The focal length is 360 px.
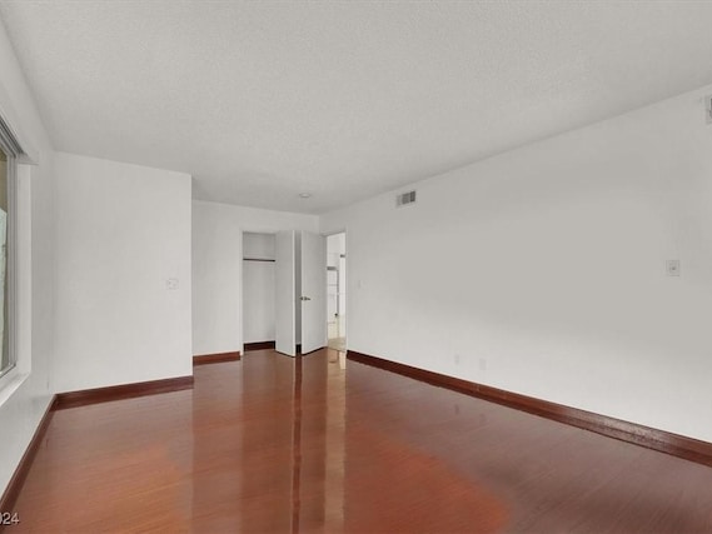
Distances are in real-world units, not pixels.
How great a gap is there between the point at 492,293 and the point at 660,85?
2.13 meters

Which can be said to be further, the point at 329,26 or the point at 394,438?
the point at 394,438

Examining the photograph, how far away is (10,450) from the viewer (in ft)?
6.64

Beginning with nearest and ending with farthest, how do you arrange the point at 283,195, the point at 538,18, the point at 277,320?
the point at 538,18, the point at 283,195, the point at 277,320

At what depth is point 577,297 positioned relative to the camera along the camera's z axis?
3197mm

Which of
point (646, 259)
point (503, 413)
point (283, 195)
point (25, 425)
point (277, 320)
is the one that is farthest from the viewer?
point (277, 320)

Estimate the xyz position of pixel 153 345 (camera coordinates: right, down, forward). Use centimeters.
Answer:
(-231, 90, 408)

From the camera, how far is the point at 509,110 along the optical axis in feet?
9.38

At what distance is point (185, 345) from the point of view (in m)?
4.28

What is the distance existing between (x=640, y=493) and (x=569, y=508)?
51cm

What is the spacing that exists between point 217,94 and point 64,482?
268 centimetres

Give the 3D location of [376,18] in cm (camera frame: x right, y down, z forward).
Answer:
(10, -127, 185)

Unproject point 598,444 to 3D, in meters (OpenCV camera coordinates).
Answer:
(1.80, 1.32, 2.72)

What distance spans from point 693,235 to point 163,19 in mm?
3600

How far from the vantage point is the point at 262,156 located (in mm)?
3774

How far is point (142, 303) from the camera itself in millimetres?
4024

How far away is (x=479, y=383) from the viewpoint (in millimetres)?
3959

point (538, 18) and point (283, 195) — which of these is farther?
point (283, 195)

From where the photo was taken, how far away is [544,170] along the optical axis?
3465 millimetres

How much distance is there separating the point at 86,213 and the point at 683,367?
5.45 metres

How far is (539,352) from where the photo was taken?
3.45 metres

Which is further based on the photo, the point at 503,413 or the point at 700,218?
the point at 503,413

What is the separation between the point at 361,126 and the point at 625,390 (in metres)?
3.02
